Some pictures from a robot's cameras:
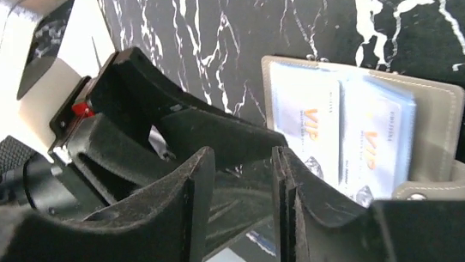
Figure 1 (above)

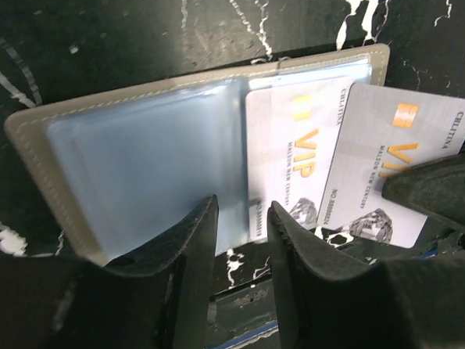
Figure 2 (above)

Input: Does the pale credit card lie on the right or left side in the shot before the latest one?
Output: Right
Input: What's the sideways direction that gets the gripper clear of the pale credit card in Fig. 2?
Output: Left
